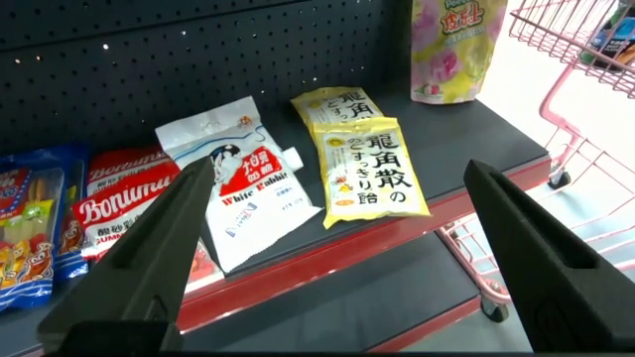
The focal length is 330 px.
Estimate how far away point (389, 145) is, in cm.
47.9
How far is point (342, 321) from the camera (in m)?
0.718
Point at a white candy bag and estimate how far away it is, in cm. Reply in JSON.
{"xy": [259, 207], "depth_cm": 39.6}
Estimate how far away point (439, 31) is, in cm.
52.2
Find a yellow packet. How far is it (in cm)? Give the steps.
Pixel: (373, 191)
Edges: (321, 176), (411, 166)
Size in the image = √((411 − 321)² + (176 − 166)²) = 91 px
Physical size ≈ 12.4 cm
Depth = focal length × physical size ÷ size in the image = 330 × 12.4 ÷ 91 = 45.0 cm
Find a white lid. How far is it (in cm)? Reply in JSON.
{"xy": [290, 154], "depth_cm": 45.6}
